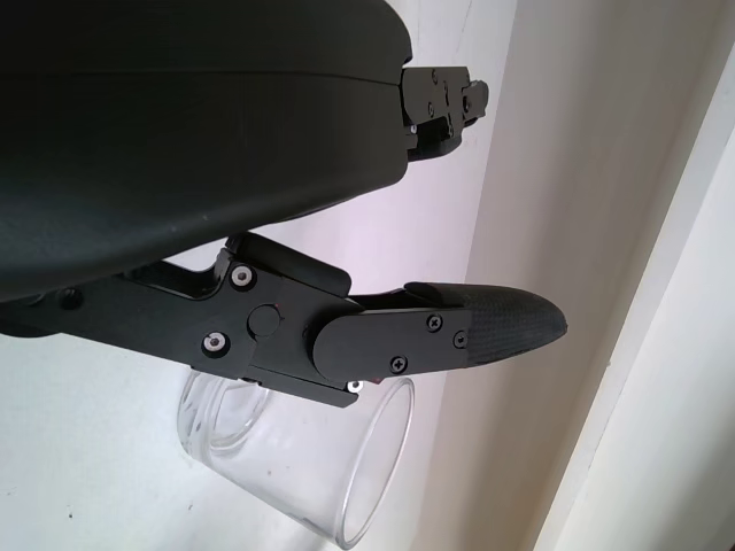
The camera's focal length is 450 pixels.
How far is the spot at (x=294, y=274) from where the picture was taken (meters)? 0.09 meters
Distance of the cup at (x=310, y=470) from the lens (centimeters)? 21 centimeters
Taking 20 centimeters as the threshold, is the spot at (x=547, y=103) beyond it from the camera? Yes
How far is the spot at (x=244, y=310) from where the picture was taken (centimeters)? 9 centimeters
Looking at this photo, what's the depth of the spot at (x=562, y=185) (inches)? 20 inches
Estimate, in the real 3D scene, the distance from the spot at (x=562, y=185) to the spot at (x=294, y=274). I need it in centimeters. 48 centimeters
